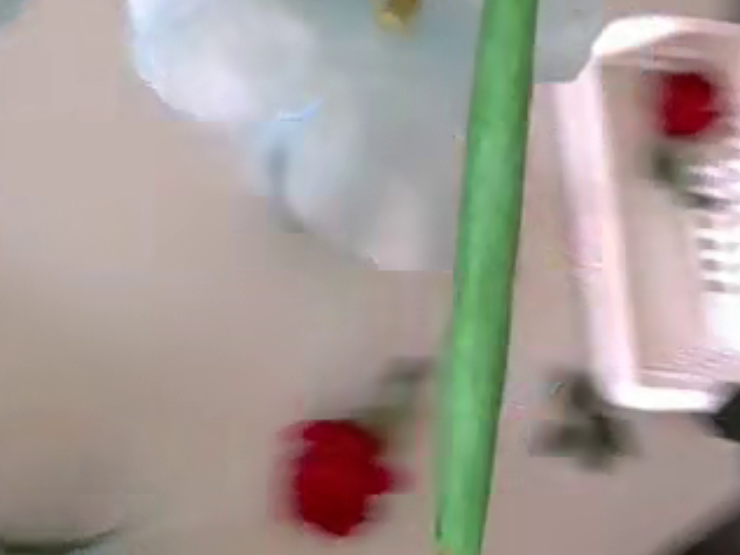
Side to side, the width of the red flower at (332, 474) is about 8cm.
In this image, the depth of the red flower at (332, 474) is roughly 61cm.
